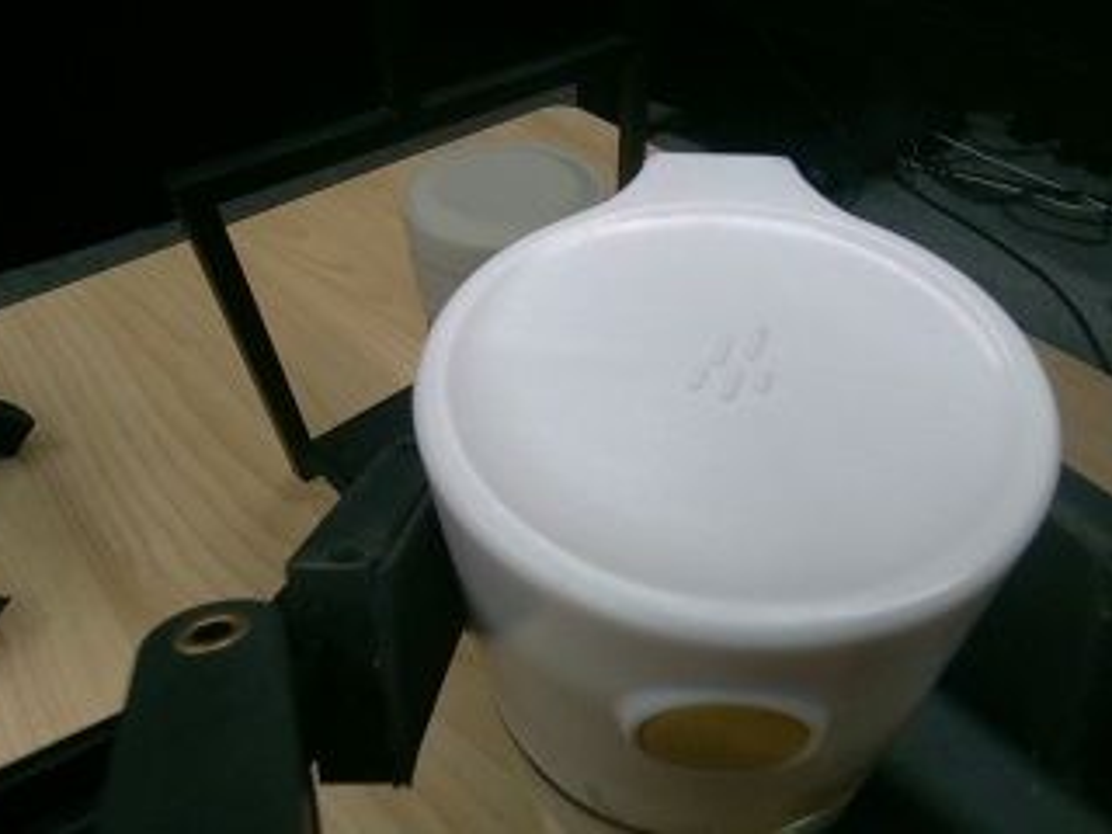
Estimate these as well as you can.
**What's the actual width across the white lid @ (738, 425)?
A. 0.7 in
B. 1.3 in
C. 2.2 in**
C

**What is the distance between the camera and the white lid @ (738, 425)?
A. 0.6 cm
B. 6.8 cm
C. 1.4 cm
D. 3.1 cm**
B

